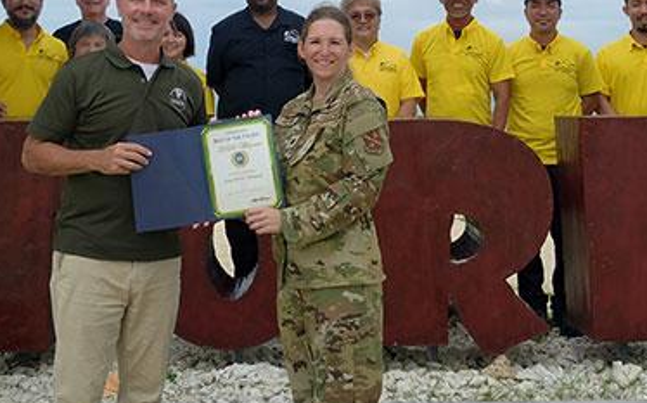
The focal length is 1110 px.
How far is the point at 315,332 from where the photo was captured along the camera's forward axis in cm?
423

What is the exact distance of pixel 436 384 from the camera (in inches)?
231

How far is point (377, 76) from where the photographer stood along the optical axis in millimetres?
6902

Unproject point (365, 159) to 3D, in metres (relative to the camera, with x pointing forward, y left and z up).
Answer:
(4.10, -0.16, 0.15)

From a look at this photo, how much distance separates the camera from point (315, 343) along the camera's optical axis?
13.9ft

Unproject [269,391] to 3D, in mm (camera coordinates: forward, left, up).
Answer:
(5900, 280, -987)

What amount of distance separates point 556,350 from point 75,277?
3409mm

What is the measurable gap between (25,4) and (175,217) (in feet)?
11.4

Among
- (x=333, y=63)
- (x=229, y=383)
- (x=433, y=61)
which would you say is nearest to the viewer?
(x=333, y=63)

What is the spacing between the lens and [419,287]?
6.11m

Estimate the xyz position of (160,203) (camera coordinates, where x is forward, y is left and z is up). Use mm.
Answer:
(4139, 602, -3)

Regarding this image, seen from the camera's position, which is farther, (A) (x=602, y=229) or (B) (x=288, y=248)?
(A) (x=602, y=229)

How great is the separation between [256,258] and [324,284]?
8.43 feet

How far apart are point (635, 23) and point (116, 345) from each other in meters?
4.48

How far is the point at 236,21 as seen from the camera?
6.83m

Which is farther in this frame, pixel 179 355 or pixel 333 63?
pixel 179 355

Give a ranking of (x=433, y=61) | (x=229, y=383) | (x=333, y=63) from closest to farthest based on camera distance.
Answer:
(x=333, y=63)
(x=229, y=383)
(x=433, y=61)

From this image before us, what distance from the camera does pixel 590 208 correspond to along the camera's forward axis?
6.06m

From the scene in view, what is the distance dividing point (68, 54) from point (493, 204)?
2.98 m

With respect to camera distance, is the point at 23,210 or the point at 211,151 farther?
the point at 23,210

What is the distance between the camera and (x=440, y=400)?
5.66 meters

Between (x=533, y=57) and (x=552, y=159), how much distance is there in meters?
0.70

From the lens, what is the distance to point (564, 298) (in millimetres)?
7053
